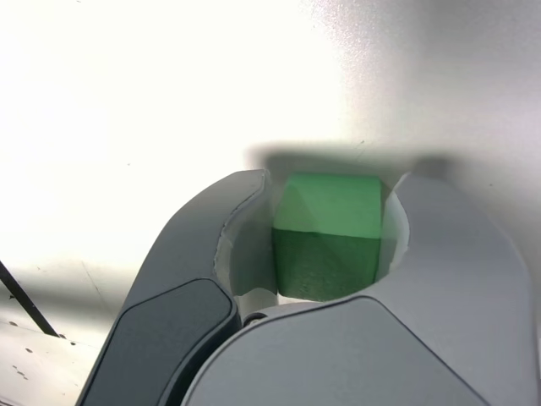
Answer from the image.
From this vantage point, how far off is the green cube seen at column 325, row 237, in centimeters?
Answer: ~11.4 centimeters
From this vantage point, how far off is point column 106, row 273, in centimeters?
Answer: ~24.8 centimeters
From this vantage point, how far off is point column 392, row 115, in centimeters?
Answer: ~12.5 centimeters
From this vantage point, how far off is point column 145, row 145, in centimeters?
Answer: ~16.4 centimeters
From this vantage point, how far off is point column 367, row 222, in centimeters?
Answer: ~11.6 centimeters
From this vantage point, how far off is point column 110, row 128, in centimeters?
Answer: ~16.3 centimeters
